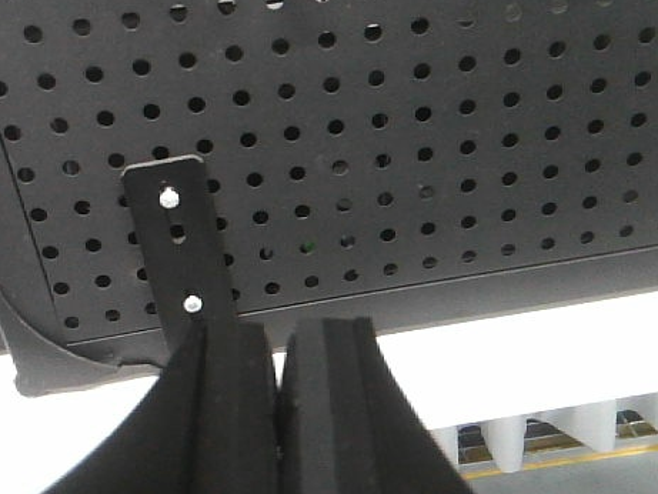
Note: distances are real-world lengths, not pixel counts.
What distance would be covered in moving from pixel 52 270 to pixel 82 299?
0.054 feet

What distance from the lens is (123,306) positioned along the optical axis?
0.274m

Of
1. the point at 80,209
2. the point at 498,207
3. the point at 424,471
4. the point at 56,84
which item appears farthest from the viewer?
the point at 498,207

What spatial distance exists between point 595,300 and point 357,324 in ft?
0.747

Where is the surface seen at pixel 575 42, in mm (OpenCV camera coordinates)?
(87, -72, 251)

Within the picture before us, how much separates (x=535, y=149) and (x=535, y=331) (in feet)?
0.260

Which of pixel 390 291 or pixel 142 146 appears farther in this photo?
pixel 390 291

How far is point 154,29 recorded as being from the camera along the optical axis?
224 millimetres

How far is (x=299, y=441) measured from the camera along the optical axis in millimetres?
83

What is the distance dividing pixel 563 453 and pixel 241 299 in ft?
3.860

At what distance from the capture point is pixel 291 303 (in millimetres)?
286

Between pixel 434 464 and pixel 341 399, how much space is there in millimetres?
14

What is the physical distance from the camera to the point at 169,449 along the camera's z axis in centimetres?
7.8

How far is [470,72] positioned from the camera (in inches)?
9.83

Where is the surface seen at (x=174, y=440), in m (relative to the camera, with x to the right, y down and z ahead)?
(-0.017, 0.021, 0.080)

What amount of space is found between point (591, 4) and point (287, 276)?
147mm

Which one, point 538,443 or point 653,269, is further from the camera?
point 538,443

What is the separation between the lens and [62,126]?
24.2cm

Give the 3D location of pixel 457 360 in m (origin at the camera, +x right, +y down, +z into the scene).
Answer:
(0.052, 0.046, 0.297)

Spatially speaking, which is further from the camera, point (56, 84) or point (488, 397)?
point (488, 397)

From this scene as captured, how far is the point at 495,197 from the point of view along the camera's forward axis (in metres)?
0.276

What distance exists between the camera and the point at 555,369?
29.7 centimetres

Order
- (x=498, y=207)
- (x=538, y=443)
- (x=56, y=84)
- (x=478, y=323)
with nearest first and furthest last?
1. (x=56, y=84)
2. (x=498, y=207)
3. (x=478, y=323)
4. (x=538, y=443)
